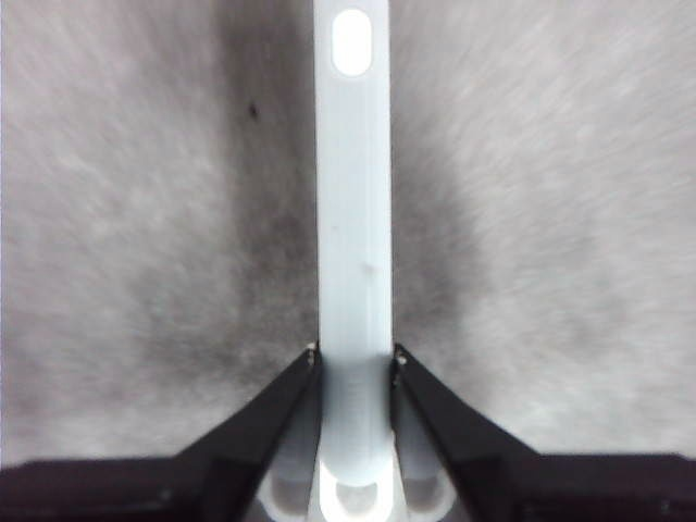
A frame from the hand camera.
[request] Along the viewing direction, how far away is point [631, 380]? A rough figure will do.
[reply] 16 centimeters
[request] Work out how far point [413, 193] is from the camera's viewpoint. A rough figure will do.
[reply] 15 centimeters
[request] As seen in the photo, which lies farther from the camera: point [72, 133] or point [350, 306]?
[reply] point [72, 133]
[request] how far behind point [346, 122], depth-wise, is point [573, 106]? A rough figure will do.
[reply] 4 centimeters
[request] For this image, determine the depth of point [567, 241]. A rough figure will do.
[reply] 15 centimeters
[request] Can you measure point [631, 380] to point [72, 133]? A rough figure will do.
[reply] 19 centimeters
